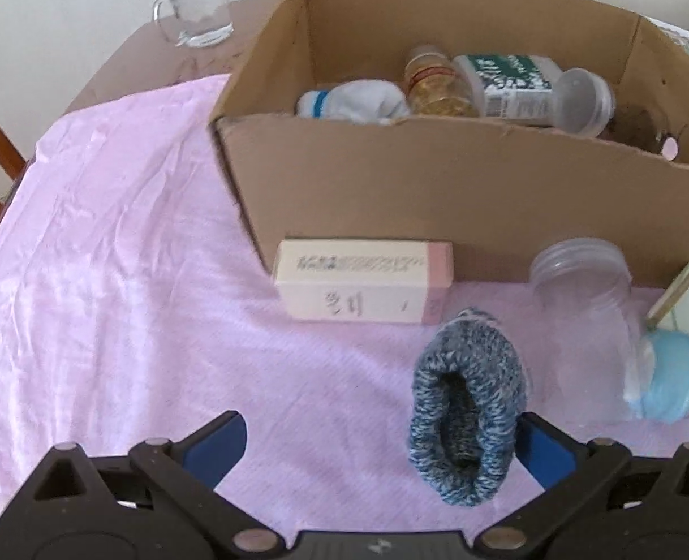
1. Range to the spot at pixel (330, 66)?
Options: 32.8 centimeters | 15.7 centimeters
32.8 centimeters
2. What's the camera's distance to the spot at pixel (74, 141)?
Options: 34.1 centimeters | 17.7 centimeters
34.1 centimeters
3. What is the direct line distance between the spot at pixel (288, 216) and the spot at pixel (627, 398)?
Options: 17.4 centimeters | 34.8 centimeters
17.4 centimeters
